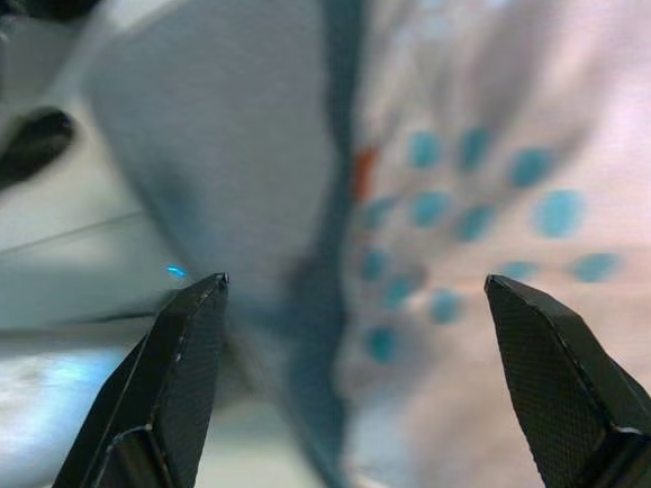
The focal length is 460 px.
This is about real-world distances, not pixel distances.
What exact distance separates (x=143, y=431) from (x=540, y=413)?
7.4cm

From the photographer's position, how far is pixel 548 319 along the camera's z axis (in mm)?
90

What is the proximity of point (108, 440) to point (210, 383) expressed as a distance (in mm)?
31

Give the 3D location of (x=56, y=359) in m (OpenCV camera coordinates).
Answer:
(-0.123, 0.053, 0.208)

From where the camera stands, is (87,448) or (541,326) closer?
(87,448)

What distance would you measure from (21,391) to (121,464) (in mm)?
170

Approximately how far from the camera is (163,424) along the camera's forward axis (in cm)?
7.4

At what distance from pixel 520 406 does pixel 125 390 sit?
80 millimetres

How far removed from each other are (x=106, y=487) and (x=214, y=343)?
35 millimetres

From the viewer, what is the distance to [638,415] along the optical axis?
0.072 metres

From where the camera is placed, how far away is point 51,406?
202 mm

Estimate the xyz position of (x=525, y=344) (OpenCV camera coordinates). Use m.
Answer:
(0.043, 0.021, 0.098)

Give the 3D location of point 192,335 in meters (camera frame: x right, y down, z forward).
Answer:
(-0.025, 0.017, 0.087)

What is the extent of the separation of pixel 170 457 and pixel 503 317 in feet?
0.255

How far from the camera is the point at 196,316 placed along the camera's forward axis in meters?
0.088

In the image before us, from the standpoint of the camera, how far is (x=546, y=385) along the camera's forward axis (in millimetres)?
89

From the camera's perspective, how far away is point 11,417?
198mm

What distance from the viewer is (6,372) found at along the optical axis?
200 millimetres

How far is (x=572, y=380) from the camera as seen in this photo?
0.263 feet
